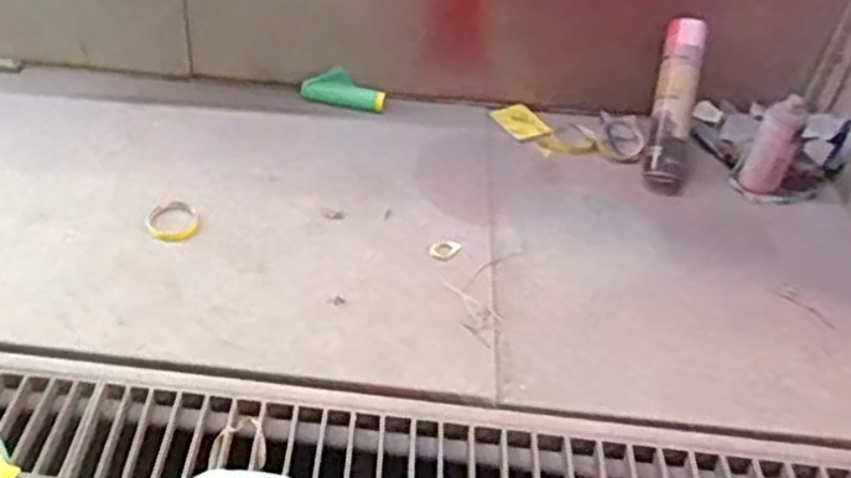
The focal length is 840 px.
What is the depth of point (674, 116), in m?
1.38
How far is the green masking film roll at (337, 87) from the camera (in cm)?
159.5
